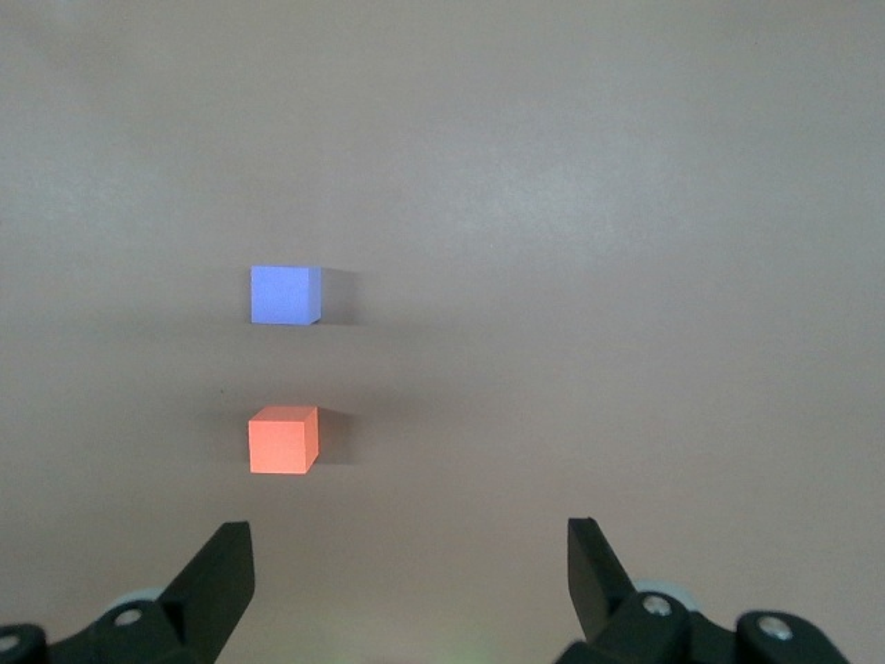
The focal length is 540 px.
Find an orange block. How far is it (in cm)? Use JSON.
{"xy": [284, 432], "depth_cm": 58.3}
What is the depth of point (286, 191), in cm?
60.0
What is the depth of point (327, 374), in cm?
63.5
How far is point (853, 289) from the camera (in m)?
0.605
